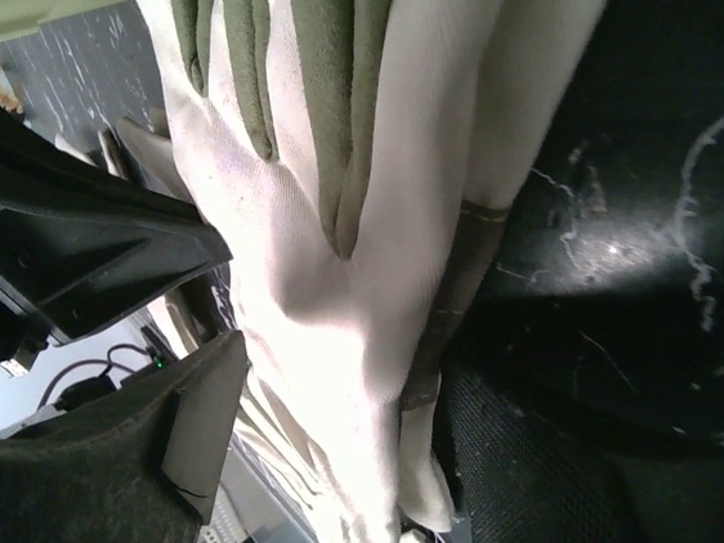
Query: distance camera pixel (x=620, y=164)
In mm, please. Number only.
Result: 88
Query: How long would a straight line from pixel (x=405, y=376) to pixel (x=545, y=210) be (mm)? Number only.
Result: 52
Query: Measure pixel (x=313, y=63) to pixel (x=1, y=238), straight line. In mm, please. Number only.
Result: 151
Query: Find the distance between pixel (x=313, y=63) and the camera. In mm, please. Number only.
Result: 99
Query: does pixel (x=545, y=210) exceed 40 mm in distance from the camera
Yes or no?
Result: Yes
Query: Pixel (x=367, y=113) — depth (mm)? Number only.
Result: 98
